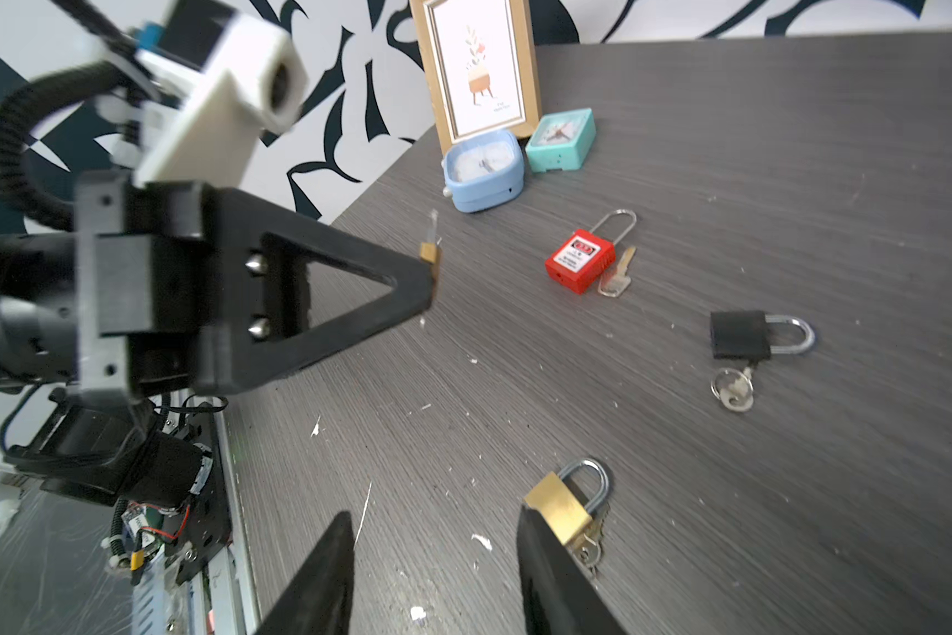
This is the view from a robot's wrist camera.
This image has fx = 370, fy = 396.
How much approach distance remains between the fingertips and the padlock at (577, 263)?
A. 9.5 in B. 19.1 in
-> A
What lateral offset separates the padlock at (577, 263) from the gripper's fingertips?
A. right by 4.8 in B. left by 4.8 in
-> A
Could you estimate how far the key at (614, 281) is from the fingertips of the gripper?
A. 49.8 in B. 5.1 in C. 10.9 in D. 23.2 in
-> C
